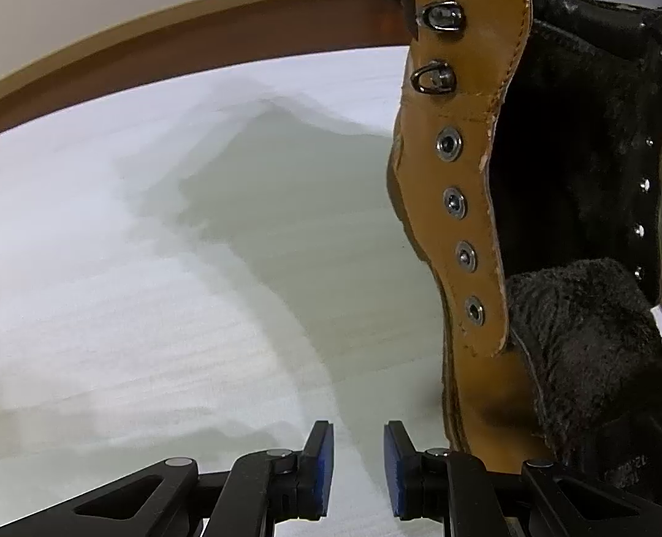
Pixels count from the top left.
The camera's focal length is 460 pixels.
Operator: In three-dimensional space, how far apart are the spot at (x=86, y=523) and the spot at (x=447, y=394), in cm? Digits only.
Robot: 18.3
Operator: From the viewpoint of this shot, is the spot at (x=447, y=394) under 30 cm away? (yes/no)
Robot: yes
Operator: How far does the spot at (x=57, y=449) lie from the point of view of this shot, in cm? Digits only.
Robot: 19.5
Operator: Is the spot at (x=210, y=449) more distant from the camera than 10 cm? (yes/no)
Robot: yes
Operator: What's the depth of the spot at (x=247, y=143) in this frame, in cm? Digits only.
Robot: 29.8
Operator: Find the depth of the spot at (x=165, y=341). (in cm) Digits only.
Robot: 22.9
